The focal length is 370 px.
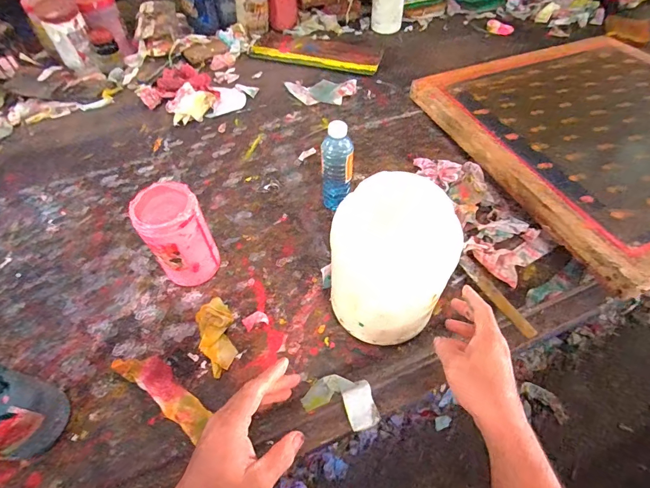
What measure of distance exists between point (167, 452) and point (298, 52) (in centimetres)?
101.5

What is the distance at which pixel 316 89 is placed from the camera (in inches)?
38.13

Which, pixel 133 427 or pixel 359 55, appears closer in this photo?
pixel 133 427

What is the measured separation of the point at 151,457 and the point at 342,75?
948mm

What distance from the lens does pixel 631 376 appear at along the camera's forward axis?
141.1cm

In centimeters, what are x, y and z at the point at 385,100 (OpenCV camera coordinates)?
(15.5, -36.8, 95.2)

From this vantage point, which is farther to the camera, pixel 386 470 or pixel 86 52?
pixel 386 470

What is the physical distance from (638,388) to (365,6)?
5.556 feet

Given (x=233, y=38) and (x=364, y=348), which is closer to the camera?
(x=364, y=348)

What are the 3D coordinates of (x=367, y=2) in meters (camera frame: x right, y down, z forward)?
(0.133, -0.749, 1.149)

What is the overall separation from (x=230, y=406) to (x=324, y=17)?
115.2 centimetres

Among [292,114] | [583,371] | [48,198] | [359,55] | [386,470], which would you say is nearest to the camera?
[48,198]

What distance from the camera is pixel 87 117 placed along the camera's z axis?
0.910 meters

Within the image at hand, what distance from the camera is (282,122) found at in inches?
35.51

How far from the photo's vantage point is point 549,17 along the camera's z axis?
115.5 centimetres

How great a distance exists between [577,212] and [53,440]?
87.6 centimetres

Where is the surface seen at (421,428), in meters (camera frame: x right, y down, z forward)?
(0.351, 0.669, 1.342)

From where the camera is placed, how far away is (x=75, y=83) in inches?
38.07

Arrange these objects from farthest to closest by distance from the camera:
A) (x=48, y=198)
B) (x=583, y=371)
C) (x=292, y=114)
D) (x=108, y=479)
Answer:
(x=583, y=371), (x=292, y=114), (x=48, y=198), (x=108, y=479)

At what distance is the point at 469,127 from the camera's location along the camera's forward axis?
0.783 metres

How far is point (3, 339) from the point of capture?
59.5 centimetres

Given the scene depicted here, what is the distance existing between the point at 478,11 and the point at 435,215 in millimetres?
1094

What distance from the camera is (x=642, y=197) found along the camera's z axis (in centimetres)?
64.7
